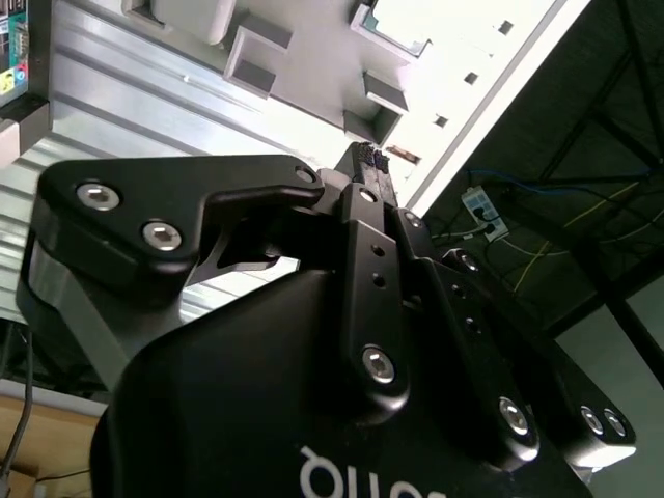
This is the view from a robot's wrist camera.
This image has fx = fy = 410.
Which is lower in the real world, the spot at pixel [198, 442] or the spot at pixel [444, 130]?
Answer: spot at pixel [444, 130]
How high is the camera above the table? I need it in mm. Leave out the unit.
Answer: 332
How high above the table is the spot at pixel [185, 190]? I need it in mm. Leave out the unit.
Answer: 256
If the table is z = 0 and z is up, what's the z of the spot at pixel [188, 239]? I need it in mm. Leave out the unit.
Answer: 271
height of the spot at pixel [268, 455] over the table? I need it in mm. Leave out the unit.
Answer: 307
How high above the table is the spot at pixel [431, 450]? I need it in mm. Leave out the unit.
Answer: 300
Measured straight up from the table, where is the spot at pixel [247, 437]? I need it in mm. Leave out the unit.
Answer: 305
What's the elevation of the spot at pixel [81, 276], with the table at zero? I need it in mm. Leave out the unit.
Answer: 278
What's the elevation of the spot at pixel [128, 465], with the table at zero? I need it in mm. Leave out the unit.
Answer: 310
